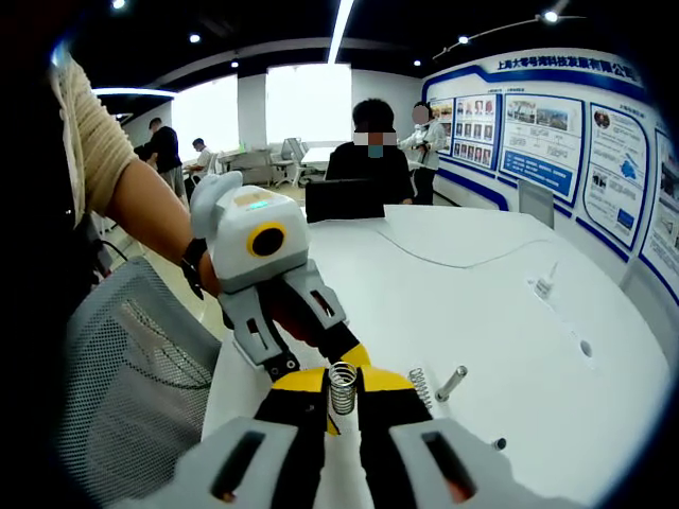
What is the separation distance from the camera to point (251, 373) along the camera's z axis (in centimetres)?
22.6

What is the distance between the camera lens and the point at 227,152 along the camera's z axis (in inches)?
149.24

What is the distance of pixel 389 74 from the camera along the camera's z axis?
340.1 centimetres

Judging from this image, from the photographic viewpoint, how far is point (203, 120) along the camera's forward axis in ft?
10.731

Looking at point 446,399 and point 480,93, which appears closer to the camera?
point 446,399

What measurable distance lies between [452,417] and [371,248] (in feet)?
1.211

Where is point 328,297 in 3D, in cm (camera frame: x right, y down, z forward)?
(-1.2, 2.8, 17.4)

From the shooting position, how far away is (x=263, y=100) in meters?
3.422

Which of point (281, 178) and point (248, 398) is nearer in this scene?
point (248, 398)

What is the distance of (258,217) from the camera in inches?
5.03

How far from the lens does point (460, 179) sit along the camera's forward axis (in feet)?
9.938

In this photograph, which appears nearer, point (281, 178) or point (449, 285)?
point (449, 285)

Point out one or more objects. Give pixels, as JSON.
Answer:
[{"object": "mesh chair", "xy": [128, 362]}]

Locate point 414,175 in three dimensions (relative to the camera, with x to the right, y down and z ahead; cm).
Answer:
(77.6, -95.4, 223.9)

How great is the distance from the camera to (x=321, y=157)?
2267mm

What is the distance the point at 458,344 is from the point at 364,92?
4931 millimetres

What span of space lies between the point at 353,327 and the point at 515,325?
269mm

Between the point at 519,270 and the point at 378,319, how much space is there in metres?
0.386
